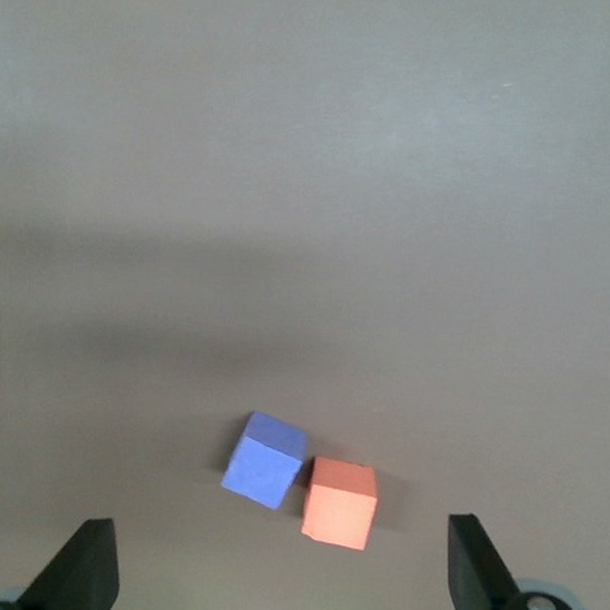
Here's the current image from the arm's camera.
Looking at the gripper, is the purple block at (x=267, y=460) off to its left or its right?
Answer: Hmm, left.
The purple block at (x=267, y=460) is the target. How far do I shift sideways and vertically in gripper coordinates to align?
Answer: Move 3.6 cm to the left and 11.5 cm down.
